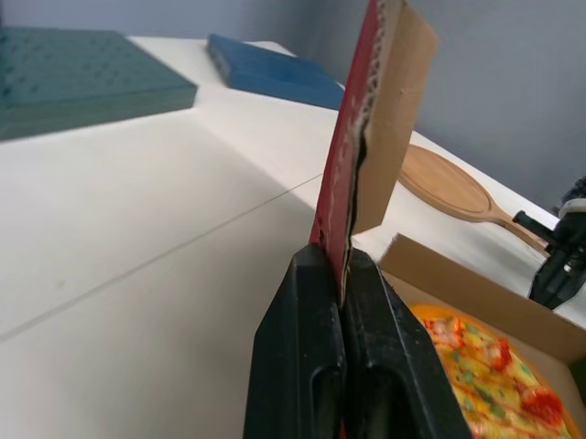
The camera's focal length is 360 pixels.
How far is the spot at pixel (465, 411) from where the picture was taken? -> 229 mm, roughly.
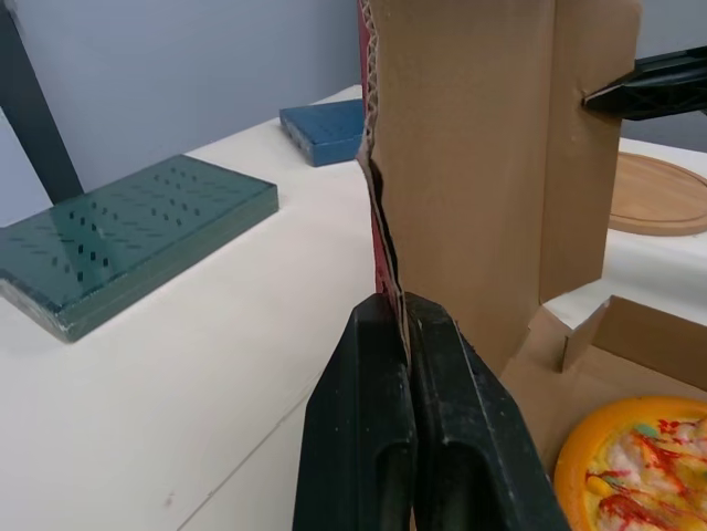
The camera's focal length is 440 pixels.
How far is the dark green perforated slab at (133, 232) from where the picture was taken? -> 371 mm, roughly.
